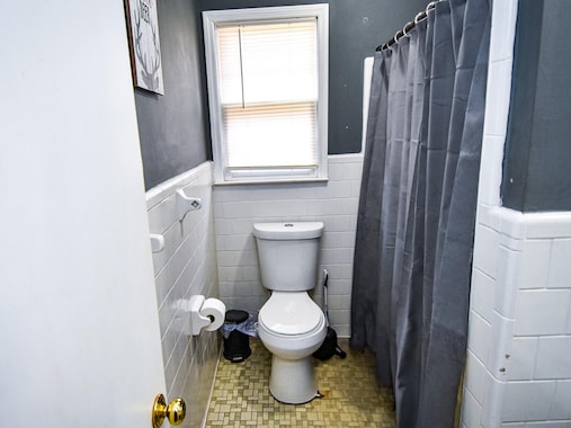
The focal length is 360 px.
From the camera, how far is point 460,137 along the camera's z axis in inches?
43.3

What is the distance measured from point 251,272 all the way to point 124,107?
1.89m

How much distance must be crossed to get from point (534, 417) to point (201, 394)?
1323 millimetres

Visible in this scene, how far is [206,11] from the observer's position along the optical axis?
2.08 meters

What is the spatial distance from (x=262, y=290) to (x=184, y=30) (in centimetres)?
163

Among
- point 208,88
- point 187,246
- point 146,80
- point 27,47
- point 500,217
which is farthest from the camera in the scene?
point 208,88

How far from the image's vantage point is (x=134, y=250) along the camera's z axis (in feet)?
2.06

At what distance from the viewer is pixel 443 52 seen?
1.20m

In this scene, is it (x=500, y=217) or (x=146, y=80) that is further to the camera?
(x=146, y=80)

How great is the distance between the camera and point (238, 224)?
235 cm

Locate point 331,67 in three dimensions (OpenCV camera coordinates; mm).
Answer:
(271, -880, 2184)

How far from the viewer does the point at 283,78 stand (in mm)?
2205

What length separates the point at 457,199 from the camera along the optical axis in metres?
1.06

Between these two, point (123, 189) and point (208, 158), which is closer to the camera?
point (123, 189)

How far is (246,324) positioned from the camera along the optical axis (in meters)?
2.32

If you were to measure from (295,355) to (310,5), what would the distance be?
1941 mm

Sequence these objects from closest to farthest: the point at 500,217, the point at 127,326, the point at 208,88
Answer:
the point at 127,326 → the point at 500,217 → the point at 208,88

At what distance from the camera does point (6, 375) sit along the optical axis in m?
0.32

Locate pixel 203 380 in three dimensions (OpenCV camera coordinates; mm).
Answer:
(-412, 829, 1743)

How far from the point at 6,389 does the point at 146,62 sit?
1.10 m

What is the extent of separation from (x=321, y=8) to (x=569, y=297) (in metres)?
1.88

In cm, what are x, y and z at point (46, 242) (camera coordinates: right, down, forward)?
(-27, 3, 38)

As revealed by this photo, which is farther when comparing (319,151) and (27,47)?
(319,151)
